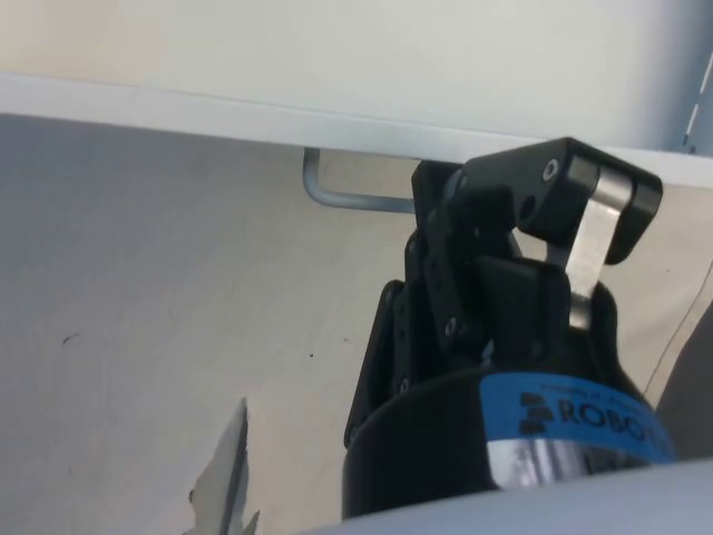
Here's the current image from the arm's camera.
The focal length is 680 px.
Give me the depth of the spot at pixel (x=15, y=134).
The camera is separated from the spot at pixel (x=15, y=134) by 0.495 m.
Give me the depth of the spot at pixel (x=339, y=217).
The camera is separated from the spot at pixel (x=339, y=217) by 0.564 m.
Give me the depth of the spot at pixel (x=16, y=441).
The camera is separated from the spot at pixel (x=16, y=441) by 0.574 m.
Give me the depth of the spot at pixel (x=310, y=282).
The camera is separated from the spot at pixel (x=310, y=282) by 0.578 m.
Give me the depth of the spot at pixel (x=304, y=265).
The camera is separated from the spot at pixel (x=304, y=265) by 0.572 m.
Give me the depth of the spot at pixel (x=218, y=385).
The camera is separated from the spot at pixel (x=218, y=385) by 0.594 m.
